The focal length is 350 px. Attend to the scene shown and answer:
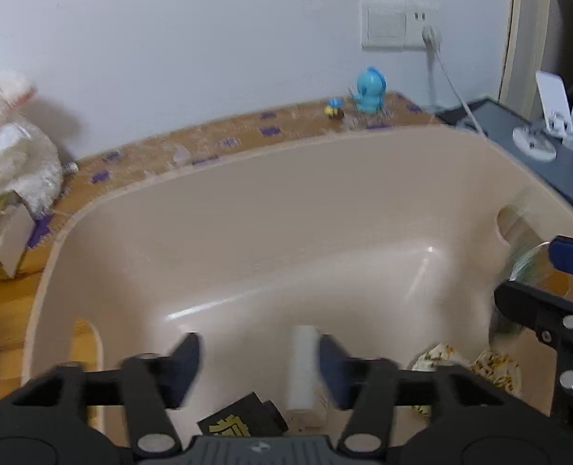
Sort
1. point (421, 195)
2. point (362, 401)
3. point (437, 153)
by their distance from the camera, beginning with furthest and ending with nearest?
1. point (421, 195)
2. point (437, 153)
3. point (362, 401)

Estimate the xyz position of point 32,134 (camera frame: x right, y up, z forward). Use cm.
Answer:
(-32.7, 13.5, 35.8)

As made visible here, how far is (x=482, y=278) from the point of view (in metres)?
0.254

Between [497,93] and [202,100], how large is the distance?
2.178ft

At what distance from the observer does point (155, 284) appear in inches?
9.51

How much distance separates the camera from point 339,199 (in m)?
0.250

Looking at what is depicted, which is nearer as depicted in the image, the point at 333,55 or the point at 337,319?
the point at 337,319

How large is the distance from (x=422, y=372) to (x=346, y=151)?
0.544 feet

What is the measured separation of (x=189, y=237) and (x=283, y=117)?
34.2cm

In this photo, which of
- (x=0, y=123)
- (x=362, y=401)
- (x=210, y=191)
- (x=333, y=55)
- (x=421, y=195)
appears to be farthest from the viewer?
(x=333, y=55)

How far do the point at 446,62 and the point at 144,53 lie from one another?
1.792ft

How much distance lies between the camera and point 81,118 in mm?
441

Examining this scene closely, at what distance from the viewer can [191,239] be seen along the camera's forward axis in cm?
23.2

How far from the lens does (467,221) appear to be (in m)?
0.259

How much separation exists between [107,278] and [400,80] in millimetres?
593

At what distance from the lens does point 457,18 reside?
0.525m

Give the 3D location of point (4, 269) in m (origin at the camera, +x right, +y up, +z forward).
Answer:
(-0.304, -0.036, 0.290)

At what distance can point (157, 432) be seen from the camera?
60mm

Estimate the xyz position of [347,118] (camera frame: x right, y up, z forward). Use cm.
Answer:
(9.3, 17.1, 50.3)

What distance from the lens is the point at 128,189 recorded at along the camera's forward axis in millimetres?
195

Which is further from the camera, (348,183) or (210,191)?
(348,183)

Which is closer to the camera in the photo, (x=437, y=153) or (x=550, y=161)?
(x=437, y=153)

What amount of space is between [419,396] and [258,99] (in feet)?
1.701
